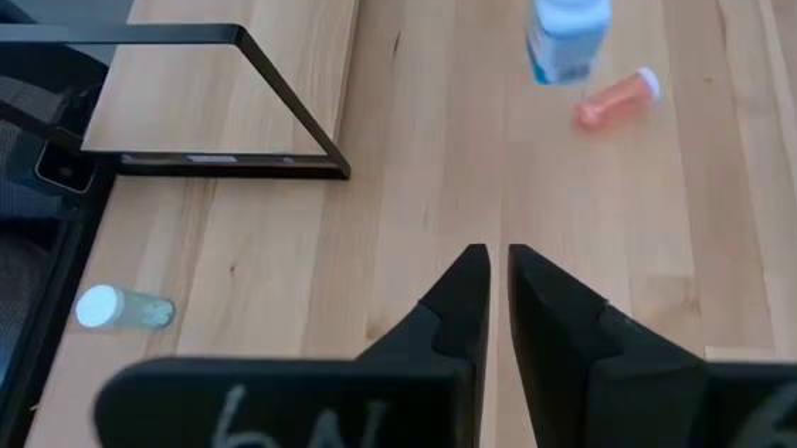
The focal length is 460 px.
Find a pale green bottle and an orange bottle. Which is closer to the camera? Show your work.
Pale green bottle: at (125, 309), depth ≈ 29.4 cm
Orange bottle: at (617, 97), depth ≈ 37.6 cm
Depths: 29.4 < 37.6
Closer: pale green bottle
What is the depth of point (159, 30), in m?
0.210
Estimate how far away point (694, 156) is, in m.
0.361
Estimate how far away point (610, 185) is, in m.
0.357
